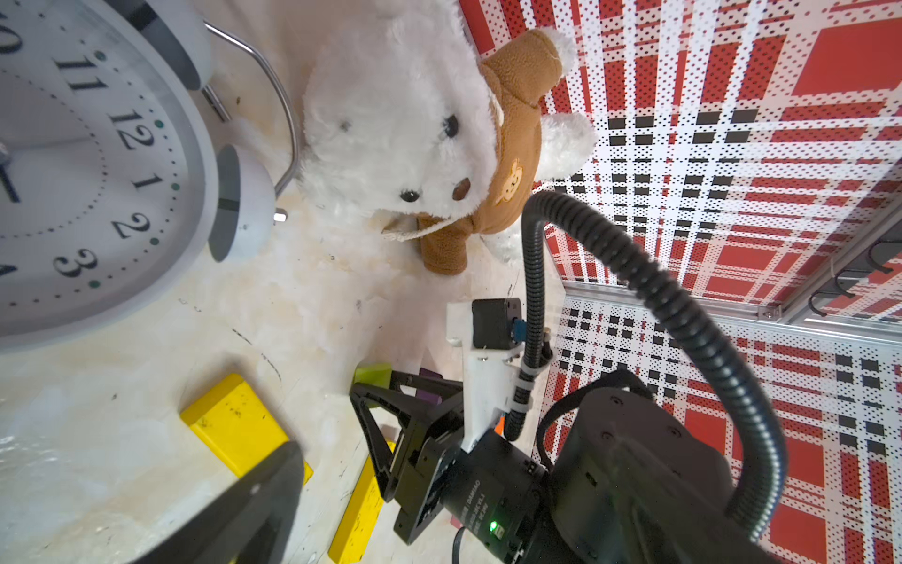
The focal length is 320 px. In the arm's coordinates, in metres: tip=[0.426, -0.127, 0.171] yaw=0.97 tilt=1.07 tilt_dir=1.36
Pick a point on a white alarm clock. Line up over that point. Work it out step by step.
White alarm clock: pixel (98, 171)
Spot straight below the gripper: (214, 359)
Gap right in the picture ≈ -0.044 m
Gap up in the picture ≈ 0.082 m
Picture right, in the arm's axes = (cos(yaw), sin(yaw)) = (cos(0.97), sin(0.97)) = (0.565, 0.825)
Picture up, in the arm's axes = (-sin(yaw), cos(yaw)) = (-0.825, 0.565)
Move = gap right * picture right + gap up * picture up = -0.044 * (0.565, 0.825) + 0.082 * (-0.825, 0.565) = (-0.093, 0.010) m
Target = tip + move = (0.426, -0.127) + (-0.093, 0.010) = (0.333, -0.117) m
Distance to move = sqrt((-0.093)^2 + 0.010^2) = 0.094 m
Already lined up (within 0.02 m)? 0.094 >= 0.02, so no
